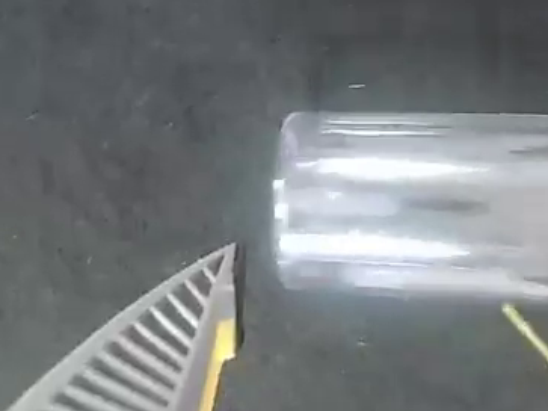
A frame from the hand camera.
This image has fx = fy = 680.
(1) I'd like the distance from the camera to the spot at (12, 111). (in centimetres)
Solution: 21.4cm
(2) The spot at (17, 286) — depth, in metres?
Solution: 0.245m
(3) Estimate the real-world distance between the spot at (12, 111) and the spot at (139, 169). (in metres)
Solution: 0.044m
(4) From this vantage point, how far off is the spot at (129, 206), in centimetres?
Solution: 21.5cm
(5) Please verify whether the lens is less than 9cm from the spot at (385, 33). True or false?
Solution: false
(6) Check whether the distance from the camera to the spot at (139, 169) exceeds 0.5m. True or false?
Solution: false
